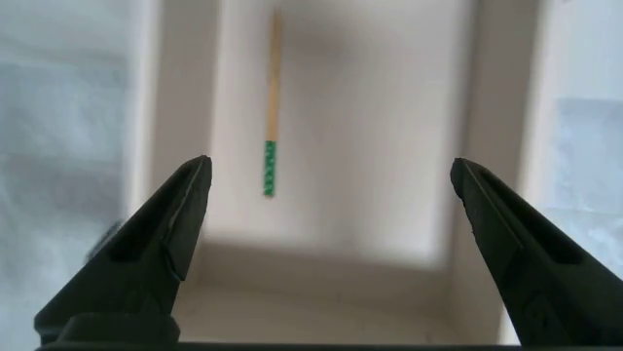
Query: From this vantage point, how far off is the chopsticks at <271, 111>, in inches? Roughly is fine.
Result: 17 in
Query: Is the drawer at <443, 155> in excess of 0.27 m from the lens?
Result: yep
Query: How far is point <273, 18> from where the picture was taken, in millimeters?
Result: 429 mm
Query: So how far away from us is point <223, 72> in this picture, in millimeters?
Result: 428 mm
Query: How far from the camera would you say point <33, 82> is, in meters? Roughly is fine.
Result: 0.84 m
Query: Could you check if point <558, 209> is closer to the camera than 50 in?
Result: yep
